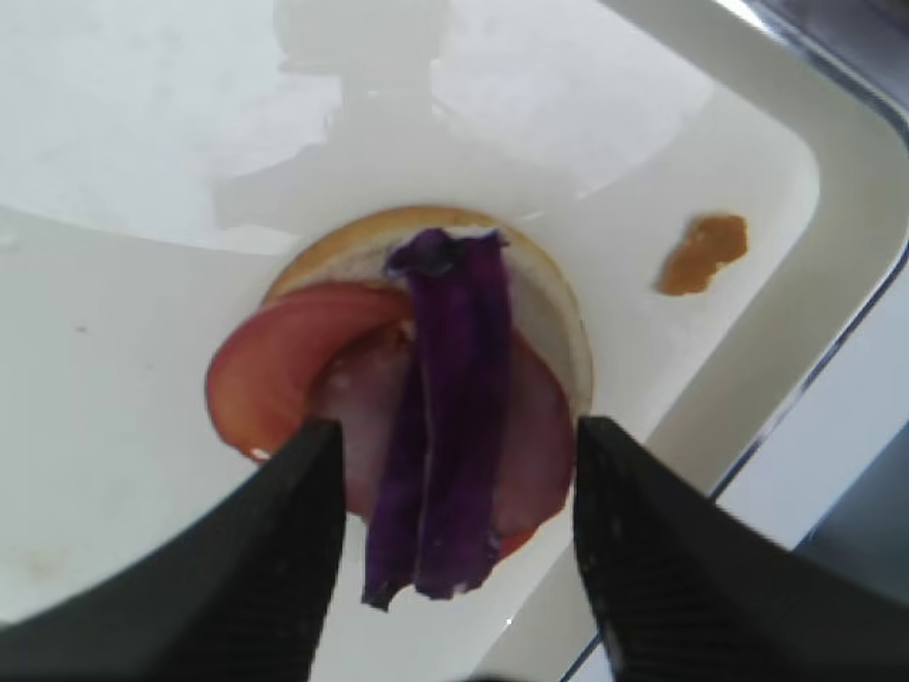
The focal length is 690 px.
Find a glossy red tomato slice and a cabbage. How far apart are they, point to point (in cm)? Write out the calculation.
Glossy red tomato slice: pixel (277, 377), depth ≈ 16.2 cm
Cabbage: pixel (448, 425), depth ≈ 14.2 cm
Gap in the image plane ≈ 4.1 cm
Depth gap = 16.2 − 14.2 = 2.0 cm
Total distance = √(gap in the image plane² + depth gap²) = √(4.1² + 2.0²) = 4.6 cm
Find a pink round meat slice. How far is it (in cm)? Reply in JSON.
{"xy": [534, 442], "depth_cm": 15.9}
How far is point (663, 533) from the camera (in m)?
0.080
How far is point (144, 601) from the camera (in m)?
0.066
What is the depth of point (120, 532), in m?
0.202
